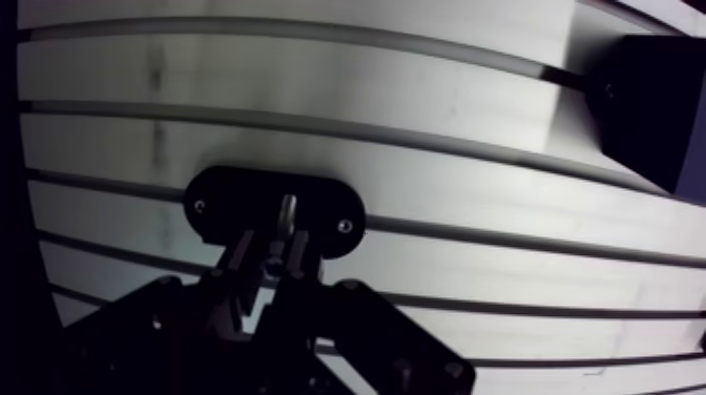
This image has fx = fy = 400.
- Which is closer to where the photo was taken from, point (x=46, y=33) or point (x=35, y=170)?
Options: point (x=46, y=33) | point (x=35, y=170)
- point (x=46, y=33)
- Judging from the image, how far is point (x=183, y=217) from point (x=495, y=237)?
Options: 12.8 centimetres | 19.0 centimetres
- 19.0 centimetres
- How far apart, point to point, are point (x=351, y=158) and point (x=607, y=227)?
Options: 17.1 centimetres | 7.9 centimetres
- 17.1 centimetres
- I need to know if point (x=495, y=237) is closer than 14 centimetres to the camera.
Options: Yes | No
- No
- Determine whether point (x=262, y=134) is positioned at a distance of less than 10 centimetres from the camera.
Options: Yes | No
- No
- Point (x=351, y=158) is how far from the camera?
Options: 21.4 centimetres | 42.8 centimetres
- 21.4 centimetres
